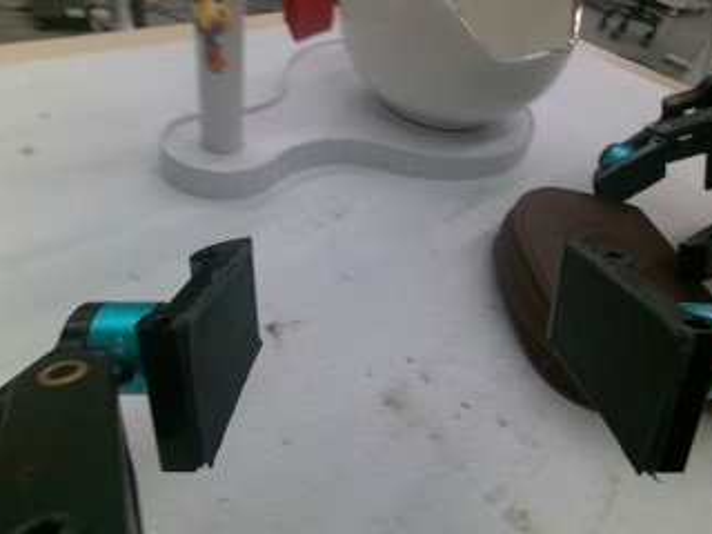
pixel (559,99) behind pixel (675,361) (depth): 33 centimetres
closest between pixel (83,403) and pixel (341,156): pixel (83,403)
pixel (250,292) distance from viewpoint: 10 centimetres
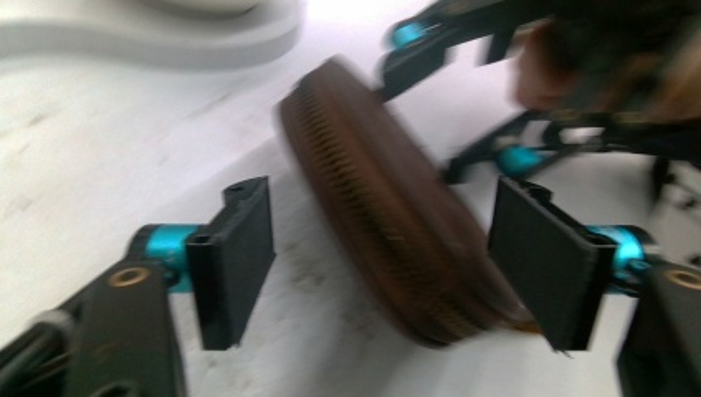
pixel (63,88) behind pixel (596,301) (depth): 9 centimetres
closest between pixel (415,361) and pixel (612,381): pixel (415,361)
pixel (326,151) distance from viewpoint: 12 centimetres
